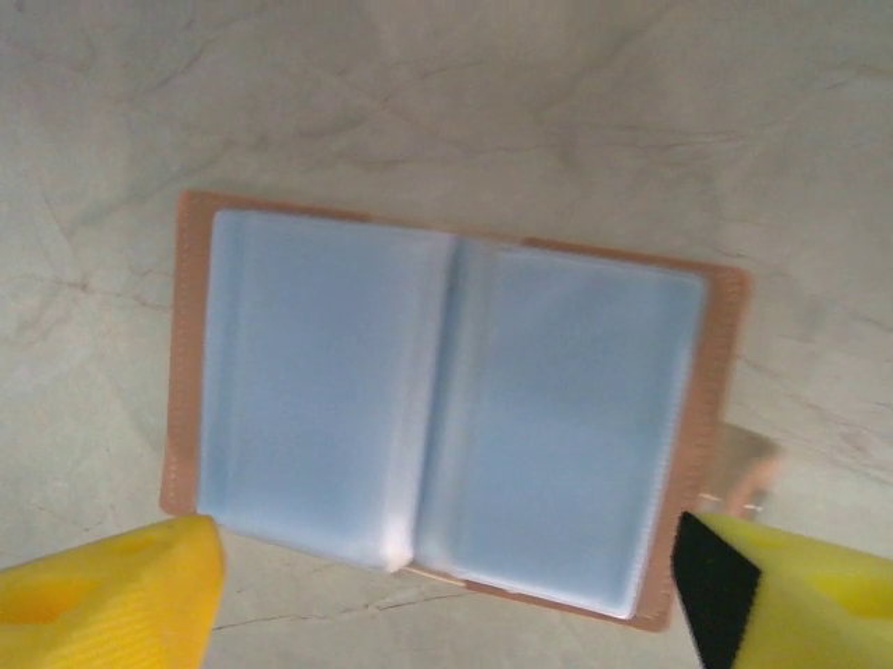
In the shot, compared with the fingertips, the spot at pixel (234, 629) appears lower.
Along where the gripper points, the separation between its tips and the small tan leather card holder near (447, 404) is 5.5 cm.
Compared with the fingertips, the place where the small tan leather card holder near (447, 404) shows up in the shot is higher.
